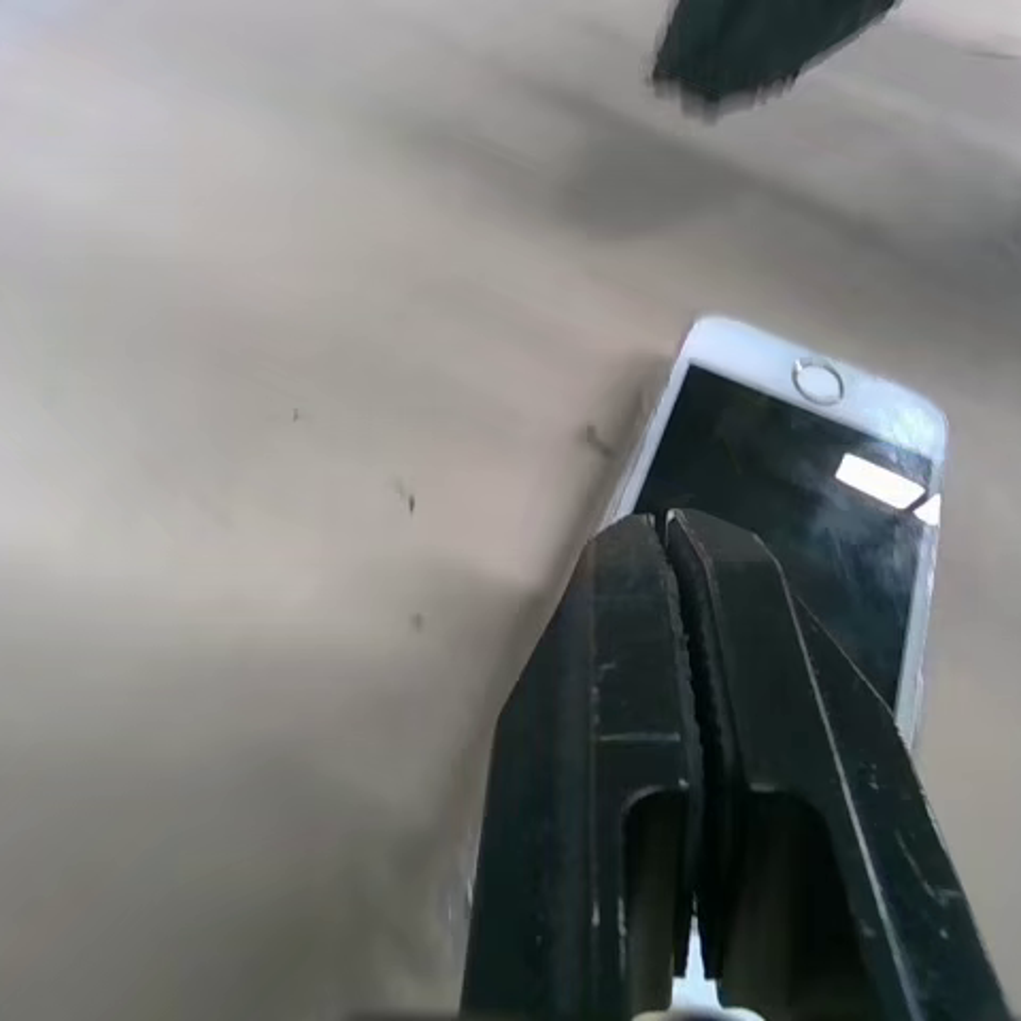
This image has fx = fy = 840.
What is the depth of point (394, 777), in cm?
11.7
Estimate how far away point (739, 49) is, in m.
0.171
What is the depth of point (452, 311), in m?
0.174
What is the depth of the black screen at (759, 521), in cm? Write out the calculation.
True size ≈ 4.8 cm
Opposite edges: (647, 476), (914, 583)
Size in pixels = √((914 - 647)² + (583 - 476)²) = 288 px
Depth = focal length · true size / size in pixels = 840 · 4.8 / 288 = 14.0 cm
